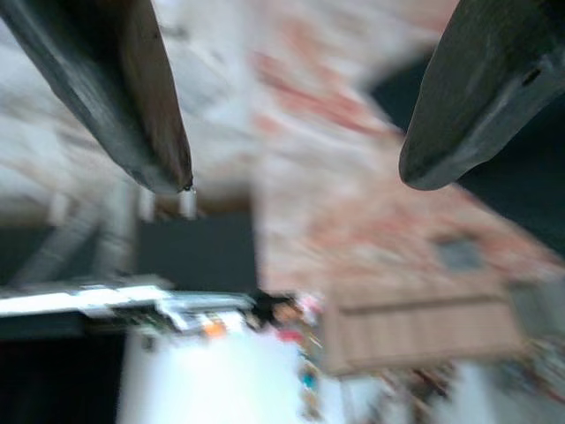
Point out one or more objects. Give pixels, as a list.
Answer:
- cabinet (415, 328)

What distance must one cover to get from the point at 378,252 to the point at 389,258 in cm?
3.7

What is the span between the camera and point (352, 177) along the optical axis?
29.9 cm

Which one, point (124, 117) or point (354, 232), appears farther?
point (354, 232)

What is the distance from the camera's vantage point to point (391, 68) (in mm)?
194

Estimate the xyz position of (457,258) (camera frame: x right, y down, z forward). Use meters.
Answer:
(0.234, 0.057, 0.474)

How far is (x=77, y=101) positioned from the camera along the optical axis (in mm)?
62

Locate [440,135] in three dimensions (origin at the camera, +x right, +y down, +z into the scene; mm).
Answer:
(35, -18, 78)

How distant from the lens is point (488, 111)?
0.211 ft

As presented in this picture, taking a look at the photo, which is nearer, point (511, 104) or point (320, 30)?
point (511, 104)

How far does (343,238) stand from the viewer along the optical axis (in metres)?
0.428

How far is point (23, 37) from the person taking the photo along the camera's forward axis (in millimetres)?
60

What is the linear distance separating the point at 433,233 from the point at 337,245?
0.380 ft

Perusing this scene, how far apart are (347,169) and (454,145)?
0.699 feet

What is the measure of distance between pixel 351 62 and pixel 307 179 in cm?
12.0

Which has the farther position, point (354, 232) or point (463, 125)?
point (354, 232)

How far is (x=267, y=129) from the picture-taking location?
0.236 metres

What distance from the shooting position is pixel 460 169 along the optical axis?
0.081m
